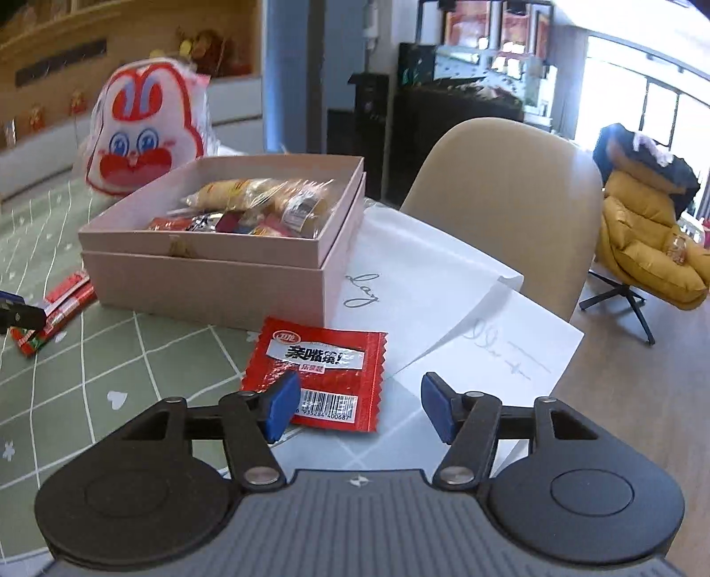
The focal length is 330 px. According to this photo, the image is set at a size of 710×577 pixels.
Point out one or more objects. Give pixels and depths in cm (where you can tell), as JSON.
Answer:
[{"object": "box", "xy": [200, 284], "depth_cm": 18.6}, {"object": "beige chair", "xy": [502, 195], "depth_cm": 53.2}, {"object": "small square red packet", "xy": [317, 369], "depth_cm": 16.6}, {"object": "yellow armchair", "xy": [644, 249]}]

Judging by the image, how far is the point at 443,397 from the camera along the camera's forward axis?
0.343 ft

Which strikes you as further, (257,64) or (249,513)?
(257,64)

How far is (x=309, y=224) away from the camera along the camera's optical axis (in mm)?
256

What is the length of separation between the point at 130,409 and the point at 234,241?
0.376 ft

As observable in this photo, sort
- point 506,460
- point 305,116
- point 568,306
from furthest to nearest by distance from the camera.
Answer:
point 305,116 → point 568,306 → point 506,460

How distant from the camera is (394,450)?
0.148m

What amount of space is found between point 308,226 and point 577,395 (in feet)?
4.383

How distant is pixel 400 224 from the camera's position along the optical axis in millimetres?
329

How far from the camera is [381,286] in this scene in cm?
25.1

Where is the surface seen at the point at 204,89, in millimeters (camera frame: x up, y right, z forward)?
(301, -220, 362)

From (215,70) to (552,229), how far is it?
1.562m

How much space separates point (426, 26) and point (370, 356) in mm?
2649

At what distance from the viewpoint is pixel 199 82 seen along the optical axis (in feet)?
1.143

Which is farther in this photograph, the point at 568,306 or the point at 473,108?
the point at 473,108

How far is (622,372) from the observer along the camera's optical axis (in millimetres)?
1189

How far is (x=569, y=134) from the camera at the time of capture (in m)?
3.122

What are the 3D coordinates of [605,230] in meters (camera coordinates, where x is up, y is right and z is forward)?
(0.338, 1.170, 1.229)
